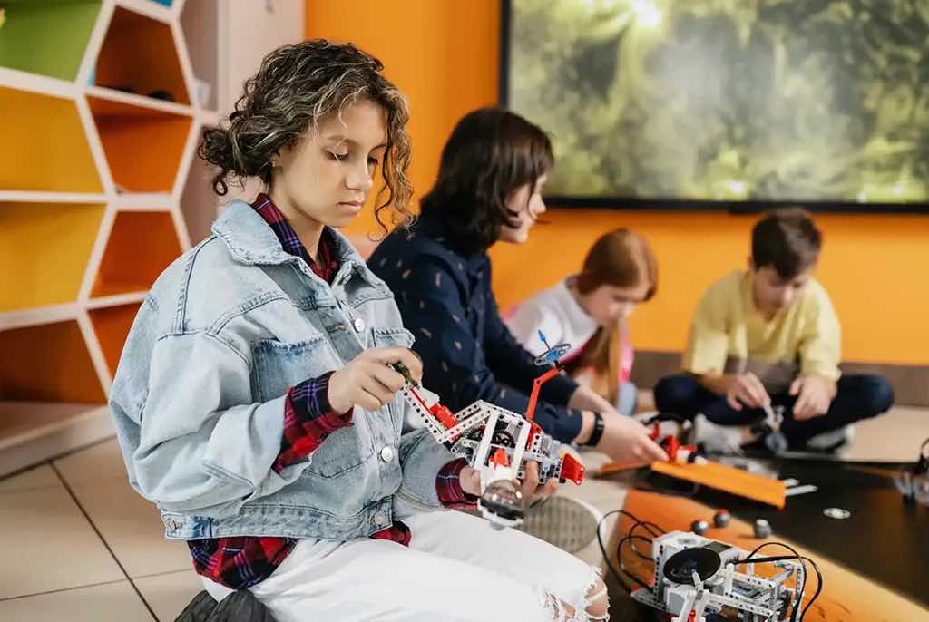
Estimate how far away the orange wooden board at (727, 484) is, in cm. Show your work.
Endpoints: (655, 461), (786, 500)
Physical size ≈ 26.9 cm
Size in pixels = sqrt((786 - 655)^2 + (500 - 461)^2) = 137 px
Focal length ≈ 880 px
Distance = focal length * physical size / size in pixels = 880 * 26.9 / 137 = 172.8 cm
